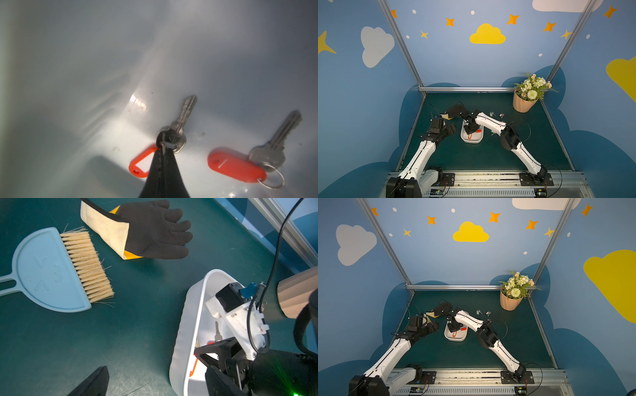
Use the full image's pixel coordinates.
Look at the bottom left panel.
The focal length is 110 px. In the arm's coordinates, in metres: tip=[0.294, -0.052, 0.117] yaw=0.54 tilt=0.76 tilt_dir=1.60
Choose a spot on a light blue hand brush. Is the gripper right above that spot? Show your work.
Light blue hand brush: at (51, 271)
Where the gripper would land: (131, 345)
Error right in the picture ~ -0.115 m
Error up in the picture ~ 0.102 m
Picture right, in the arm's axes = (cos(yaw), sin(yaw)) = (cos(0.54), sin(0.54)) = (0.858, 0.514)
Picture up, in the arm's axes = (-sin(yaw), cos(yaw)) = (-0.514, 0.858)
Move = error right * picture right + error up * picture up = -0.115 * (0.858, 0.514) + 0.102 * (-0.514, 0.858) = (-0.151, 0.028) m
Target = tip + move = (0.294, -0.052) + (-0.151, 0.028) = (0.143, -0.024) m
Distance to move = sqrt((-0.151)**2 + 0.028**2) = 0.154 m
Lined up (within 0.02 m)? 0.154 >= 0.02, so no
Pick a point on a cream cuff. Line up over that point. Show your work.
Cream cuff: at (111, 230)
Where the gripper would land: (131, 345)
Error right in the picture ~ -0.044 m
Error up in the picture ~ 0.172 m
Picture right, in the arm's axes = (cos(yaw), sin(yaw)) = (cos(0.54), sin(0.54)) = (0.858, 0.514)
Picture up, in the arm's axes = (-sin(yaw), cos(yaw)) = (-0.514, 0.858)
Move = error right * picture right + error up * picture up = -0.044 * (0.858, 0.514) + 0.172 * (-0.514, 0.858) = (-0.126, 0.125) m
Target = tip + move = (0.294, -0.052) + (-0.126, 0.125) = (0.168, 0.073) m
Distance to move = sqrt((-0.126)**2 + 0.125**2) = 0.177 m
Lined up before the move (within 0.02 m)? 0.177 >= 0.02, so no
